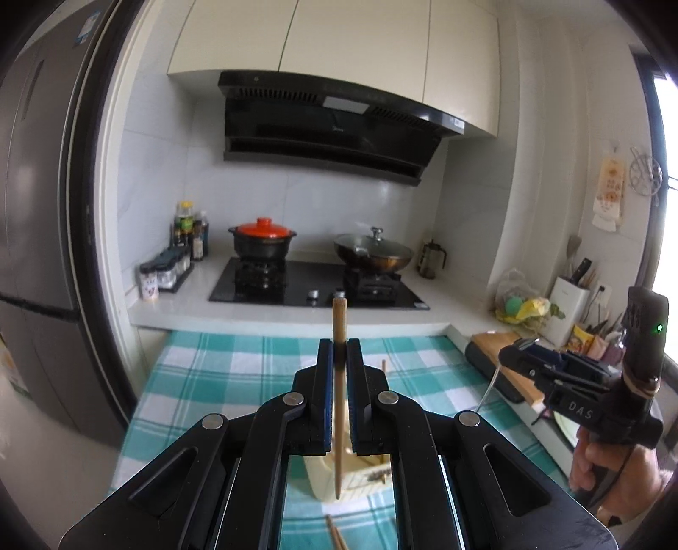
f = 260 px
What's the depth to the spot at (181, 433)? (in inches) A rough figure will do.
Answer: Depth: 14 inches.
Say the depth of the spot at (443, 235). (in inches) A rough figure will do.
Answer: Estimated at 49 inches.
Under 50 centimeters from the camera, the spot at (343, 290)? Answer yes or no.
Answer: no
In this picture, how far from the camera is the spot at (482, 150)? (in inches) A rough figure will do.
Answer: 36 inches.
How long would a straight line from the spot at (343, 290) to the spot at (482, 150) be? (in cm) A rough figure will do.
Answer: Close to 87 centimeters.
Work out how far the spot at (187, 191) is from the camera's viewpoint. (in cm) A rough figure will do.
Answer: About 101 centimeters.
